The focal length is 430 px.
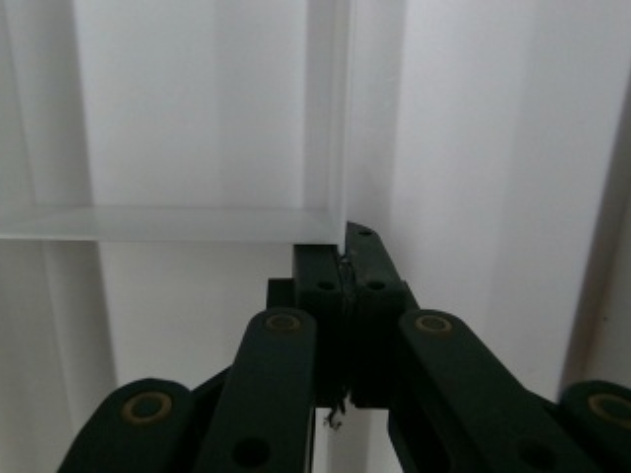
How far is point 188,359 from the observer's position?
0.582 ft

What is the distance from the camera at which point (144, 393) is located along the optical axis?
58 mm

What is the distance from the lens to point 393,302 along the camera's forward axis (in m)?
0.08

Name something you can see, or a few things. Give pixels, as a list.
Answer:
- thin white divider panel [154, 221]

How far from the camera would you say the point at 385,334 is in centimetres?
8.4

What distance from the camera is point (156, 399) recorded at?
0.187ft

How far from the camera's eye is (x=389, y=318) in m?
0.08
